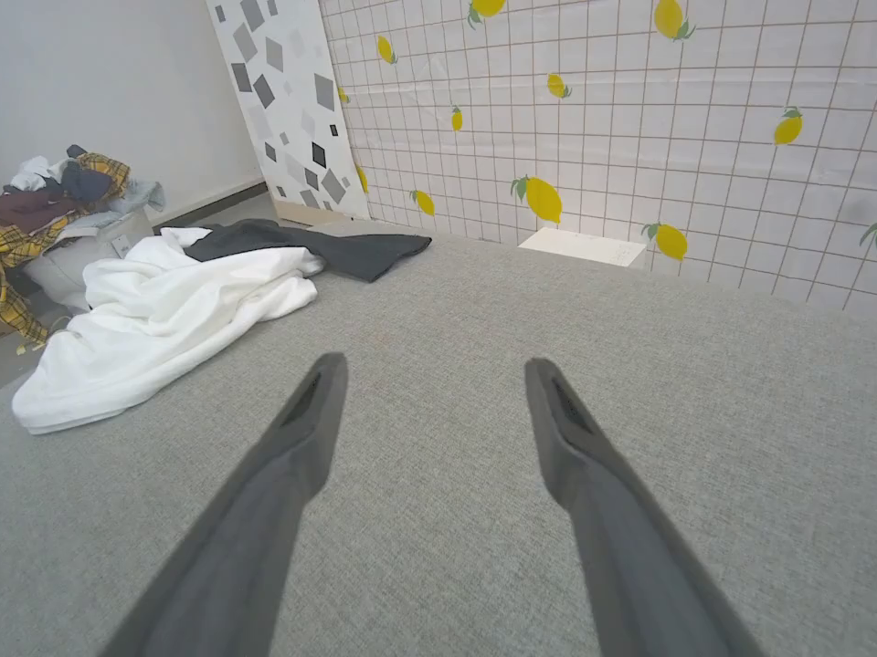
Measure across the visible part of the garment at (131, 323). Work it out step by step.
Physical span ~ 20.4 cm
Edges: (15, 393), (256, 249)
Span in pixels = sqrt((256 - 15)**2 + (393 - 249)**2) = 281 px
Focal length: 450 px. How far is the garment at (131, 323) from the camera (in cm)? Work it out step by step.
Depth = focal length * physical span / span in pixels = 450 * 20.4 / 281 = 32.7 cm
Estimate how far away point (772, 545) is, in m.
0.168
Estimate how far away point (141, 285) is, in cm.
38.2
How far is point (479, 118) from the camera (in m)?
0.931
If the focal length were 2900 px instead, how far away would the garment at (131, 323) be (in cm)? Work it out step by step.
Depth = focal length * physical span / span in pixels = 2900 * 20.4 / 281 = 210.5 cm
